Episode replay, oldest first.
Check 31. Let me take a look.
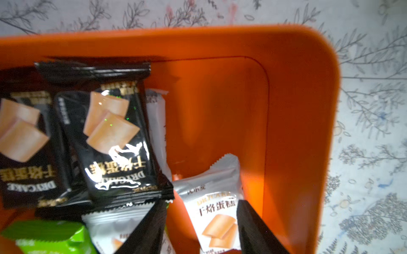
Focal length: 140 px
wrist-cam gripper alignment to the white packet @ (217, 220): 0.5 inches to the right / 1.0 inches down
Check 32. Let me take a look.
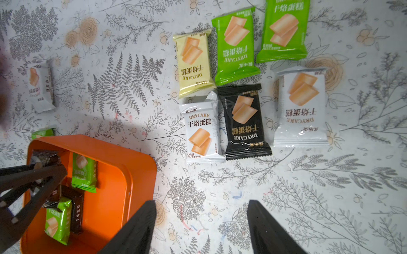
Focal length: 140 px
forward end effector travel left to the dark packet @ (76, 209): 3.8 inches
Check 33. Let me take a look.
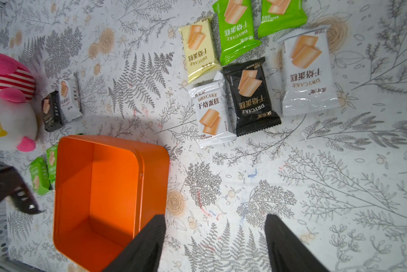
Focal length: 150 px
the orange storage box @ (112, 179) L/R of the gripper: left
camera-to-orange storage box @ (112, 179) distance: 11.3 inches
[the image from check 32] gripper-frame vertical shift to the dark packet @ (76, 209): 5.5 inches down
